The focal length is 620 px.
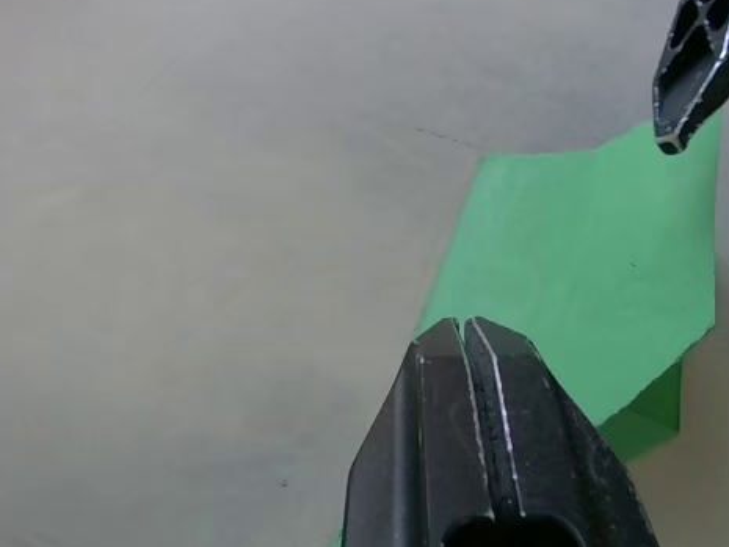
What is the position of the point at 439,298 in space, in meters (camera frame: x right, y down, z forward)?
(0.020, 0.007, 0.164)

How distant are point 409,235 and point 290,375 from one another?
5.3cm

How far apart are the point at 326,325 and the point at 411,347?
0.073 meters

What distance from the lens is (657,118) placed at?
12.7cm

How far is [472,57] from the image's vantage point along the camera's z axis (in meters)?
0.218

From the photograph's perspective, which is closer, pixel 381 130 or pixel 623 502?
pixel 623 502

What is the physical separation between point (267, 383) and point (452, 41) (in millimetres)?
145

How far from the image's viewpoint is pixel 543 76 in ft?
0.709

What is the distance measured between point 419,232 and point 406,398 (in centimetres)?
10.5

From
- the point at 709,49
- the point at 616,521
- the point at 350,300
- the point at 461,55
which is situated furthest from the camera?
the point at 461,55

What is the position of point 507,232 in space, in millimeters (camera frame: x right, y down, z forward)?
(42, -12, 178)

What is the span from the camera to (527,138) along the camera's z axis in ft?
0.646

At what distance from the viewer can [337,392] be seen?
0.140 metres

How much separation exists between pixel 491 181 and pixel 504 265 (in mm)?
33

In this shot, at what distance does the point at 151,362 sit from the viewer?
5.51 inches

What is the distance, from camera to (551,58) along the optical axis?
22.3 cm

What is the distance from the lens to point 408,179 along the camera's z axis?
18.2 centimetres

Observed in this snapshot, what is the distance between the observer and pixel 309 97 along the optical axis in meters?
0.195

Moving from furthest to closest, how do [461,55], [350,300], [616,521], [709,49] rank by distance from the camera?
[461,55] → [350,300] → [709,49] → [616,521]

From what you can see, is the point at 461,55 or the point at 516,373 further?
the point at 461,55

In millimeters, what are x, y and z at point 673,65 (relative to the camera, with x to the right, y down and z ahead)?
(65, -44, 127)

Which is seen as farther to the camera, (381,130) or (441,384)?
(381,130)

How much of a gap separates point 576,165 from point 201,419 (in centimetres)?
13.8
